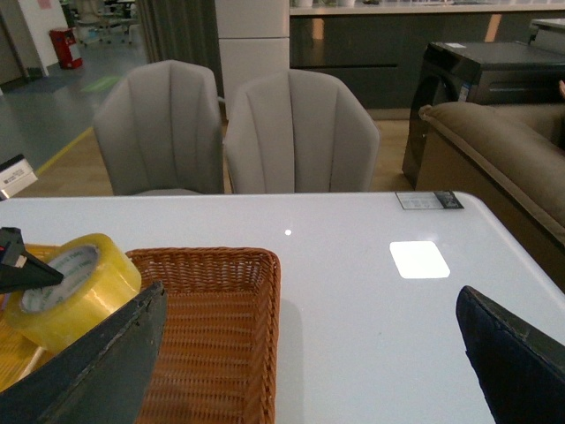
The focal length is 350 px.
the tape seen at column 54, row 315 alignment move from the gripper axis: 209 mm left, 159 mm down.
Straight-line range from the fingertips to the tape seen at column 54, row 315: 300 mm.
